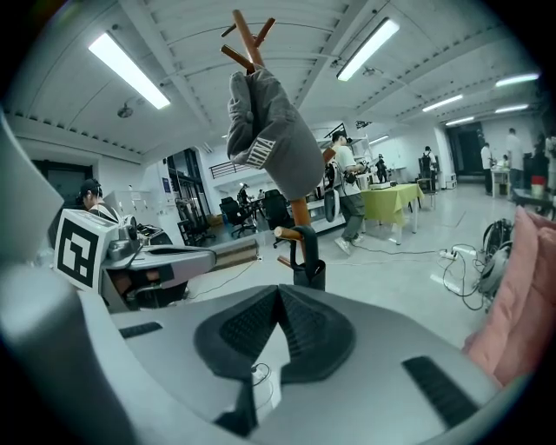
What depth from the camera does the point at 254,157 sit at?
0.174 meters

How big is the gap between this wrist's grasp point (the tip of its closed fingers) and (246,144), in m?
0.192

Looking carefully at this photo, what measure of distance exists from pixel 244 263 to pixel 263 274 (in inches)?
21.13

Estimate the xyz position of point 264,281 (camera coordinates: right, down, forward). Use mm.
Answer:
(-177, 727, 1507)

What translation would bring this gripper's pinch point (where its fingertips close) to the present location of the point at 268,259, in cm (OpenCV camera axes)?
(-15.6, 55.4, 193.3)

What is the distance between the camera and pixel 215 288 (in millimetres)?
1541

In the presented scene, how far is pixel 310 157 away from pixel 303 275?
20.6 cm

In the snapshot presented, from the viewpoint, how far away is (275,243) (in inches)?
97.95

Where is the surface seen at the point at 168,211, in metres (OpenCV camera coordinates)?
(-2.815, -0.248, 2.780)

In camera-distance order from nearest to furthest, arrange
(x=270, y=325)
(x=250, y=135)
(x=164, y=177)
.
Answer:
(x=270, y=325)
(x=250, y=135)
(x=164, y=177)

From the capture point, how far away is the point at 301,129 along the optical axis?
6.68 inches

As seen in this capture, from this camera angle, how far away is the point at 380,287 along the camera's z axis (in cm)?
90.2

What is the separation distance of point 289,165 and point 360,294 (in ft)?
4.009

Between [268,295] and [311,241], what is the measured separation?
149 mm

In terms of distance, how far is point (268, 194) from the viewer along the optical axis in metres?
2.510

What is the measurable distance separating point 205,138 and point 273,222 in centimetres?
246.2

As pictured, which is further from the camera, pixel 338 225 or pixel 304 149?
pixel 338 225

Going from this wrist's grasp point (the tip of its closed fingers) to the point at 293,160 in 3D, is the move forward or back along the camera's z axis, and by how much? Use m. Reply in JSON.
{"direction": "forward", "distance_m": 0.080}

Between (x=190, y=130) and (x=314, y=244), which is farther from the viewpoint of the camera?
(x=190, y=130)

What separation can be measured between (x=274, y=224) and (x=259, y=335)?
92.78 inches

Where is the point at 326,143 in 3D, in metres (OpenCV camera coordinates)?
(0.896, -1.476, 2.213)

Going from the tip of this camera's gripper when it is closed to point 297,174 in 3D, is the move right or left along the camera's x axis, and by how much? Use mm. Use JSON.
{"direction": "right", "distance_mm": 36}

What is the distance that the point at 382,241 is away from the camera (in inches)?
61.58

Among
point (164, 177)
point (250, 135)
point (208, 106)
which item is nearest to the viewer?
point (250, 135)

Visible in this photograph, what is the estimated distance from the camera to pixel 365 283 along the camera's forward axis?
3.332 feet

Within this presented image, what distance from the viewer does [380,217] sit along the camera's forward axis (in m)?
1.586
